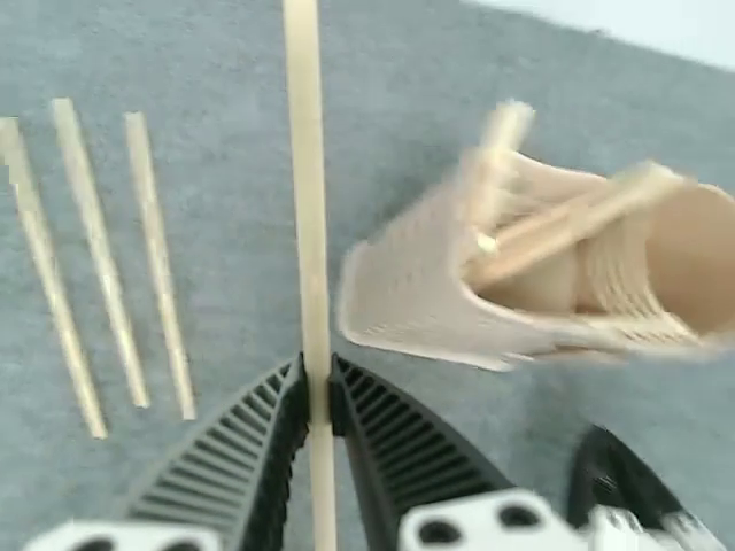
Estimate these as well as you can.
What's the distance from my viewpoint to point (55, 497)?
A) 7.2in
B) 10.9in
B)

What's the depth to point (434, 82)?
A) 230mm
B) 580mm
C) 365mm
C)

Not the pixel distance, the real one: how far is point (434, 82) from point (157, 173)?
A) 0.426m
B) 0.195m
B)

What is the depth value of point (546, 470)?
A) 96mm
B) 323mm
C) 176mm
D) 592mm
B)

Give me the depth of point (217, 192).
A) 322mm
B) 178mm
A)

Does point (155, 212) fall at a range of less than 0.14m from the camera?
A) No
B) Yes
A)

